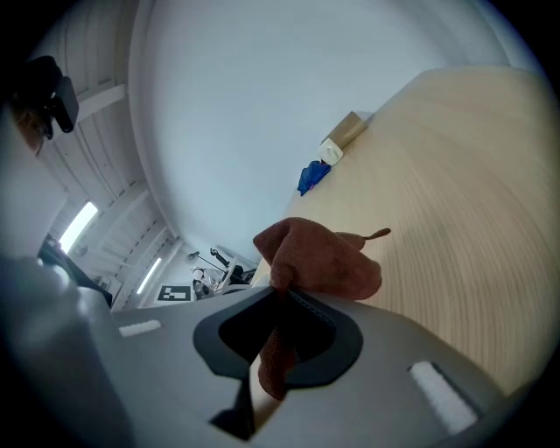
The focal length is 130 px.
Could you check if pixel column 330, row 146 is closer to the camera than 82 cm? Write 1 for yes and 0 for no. 1
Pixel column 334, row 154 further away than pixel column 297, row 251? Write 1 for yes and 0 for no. 1
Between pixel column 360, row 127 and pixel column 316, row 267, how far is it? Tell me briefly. roughly 60.5 cm
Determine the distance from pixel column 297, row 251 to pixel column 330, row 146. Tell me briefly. That's roughly 49.7 cm.
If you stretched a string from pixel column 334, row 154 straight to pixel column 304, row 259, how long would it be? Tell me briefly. Roughly 49.5 cm.
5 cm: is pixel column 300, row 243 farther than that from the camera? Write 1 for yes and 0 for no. 1
